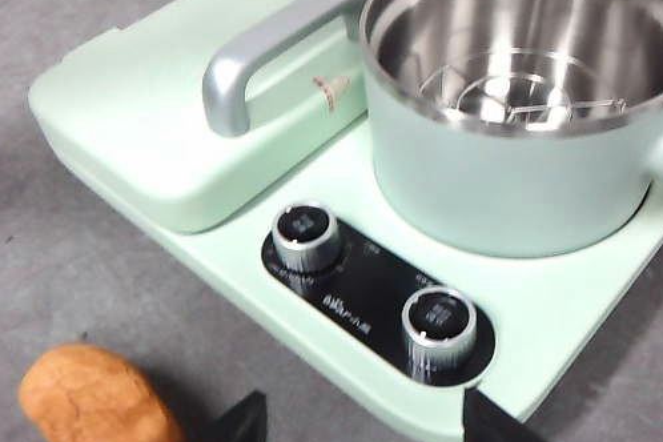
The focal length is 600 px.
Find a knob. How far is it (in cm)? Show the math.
Position in the image: (305, 230)
Opposite edges: (299, 204), (313, 272)
Size in pixels = √((313 - 299)² + (272 - 204)²) = 69 px
Physical size ≈ 3.6 cm
Depth = focal length × physical size / size in pixels = 600 × 3.6 / 69 = 31.3 cm
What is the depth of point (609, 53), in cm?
31.2
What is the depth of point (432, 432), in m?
0.256
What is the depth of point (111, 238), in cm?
41.1
